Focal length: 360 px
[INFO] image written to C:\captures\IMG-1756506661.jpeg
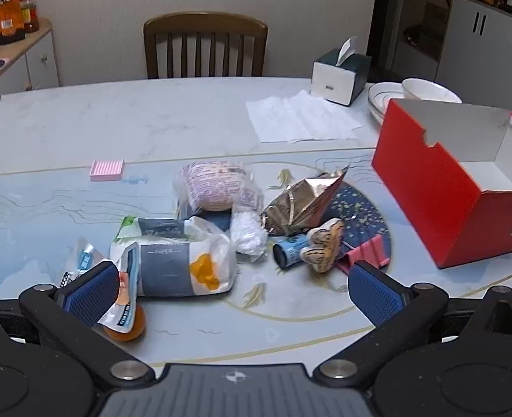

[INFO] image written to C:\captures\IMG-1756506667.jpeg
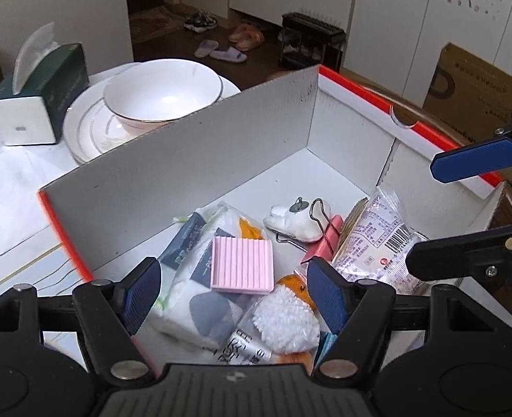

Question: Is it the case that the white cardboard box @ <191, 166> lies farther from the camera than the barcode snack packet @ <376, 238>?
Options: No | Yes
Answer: Yes

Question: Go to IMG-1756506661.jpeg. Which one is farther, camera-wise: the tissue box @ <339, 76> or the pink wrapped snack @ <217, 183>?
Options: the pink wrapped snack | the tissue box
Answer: the tissue box

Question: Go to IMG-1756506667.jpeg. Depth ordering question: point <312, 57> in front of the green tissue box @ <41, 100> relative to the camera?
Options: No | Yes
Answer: No

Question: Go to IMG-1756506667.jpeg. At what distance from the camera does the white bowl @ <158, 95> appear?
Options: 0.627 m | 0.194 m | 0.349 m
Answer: 0.349 m

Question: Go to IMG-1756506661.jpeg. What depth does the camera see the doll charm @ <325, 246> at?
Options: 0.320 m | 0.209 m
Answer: 0.320 m

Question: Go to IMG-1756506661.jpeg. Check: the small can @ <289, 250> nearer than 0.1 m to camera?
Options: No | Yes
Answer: No

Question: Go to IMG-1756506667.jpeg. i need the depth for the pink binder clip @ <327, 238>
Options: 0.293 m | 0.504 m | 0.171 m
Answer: 0.293 m

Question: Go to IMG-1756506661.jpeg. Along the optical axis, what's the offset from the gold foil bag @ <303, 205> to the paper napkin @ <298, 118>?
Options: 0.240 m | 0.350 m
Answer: 0.240 m

